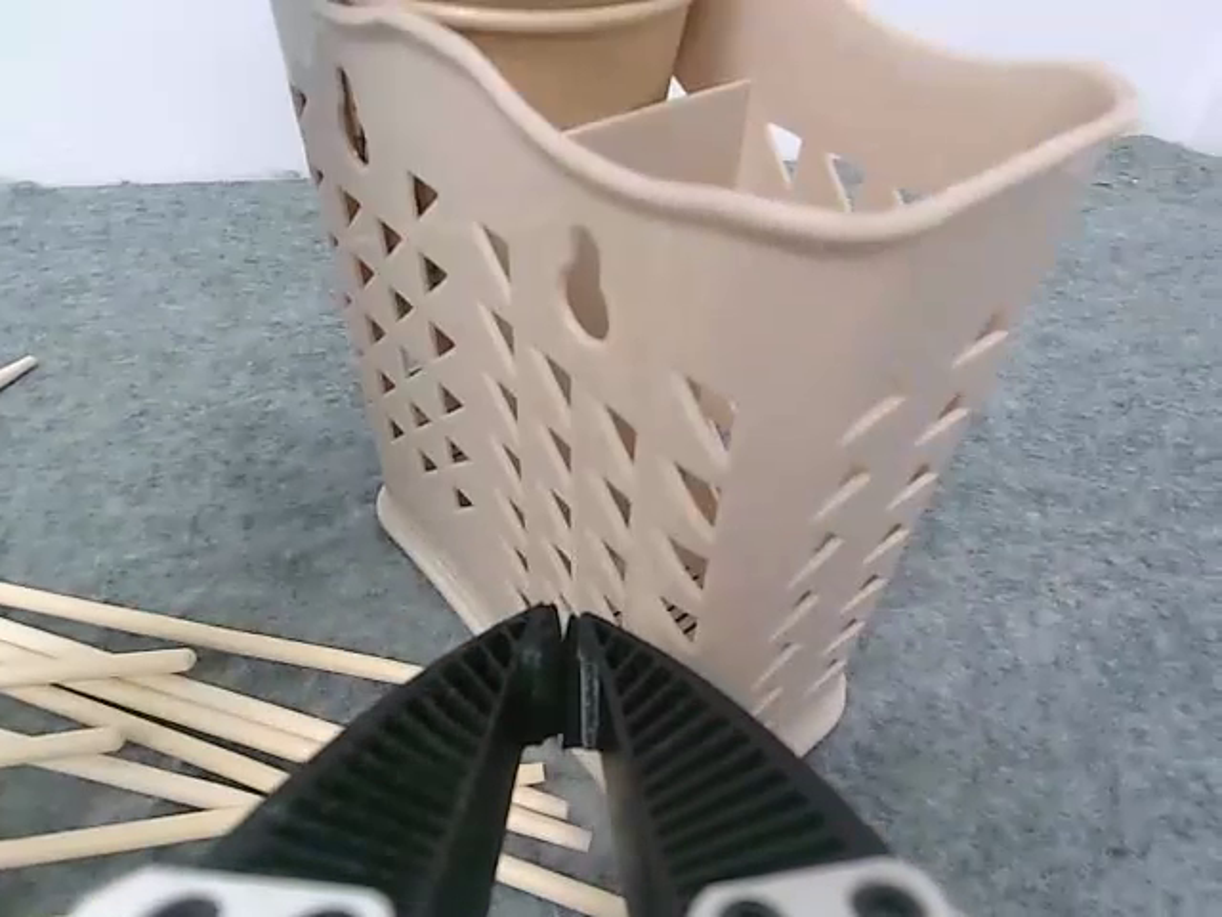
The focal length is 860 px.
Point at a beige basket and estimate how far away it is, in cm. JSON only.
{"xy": [673, 402], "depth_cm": 11.9}
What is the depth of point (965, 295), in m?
0.114
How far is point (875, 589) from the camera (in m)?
0.182
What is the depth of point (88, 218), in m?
0.369
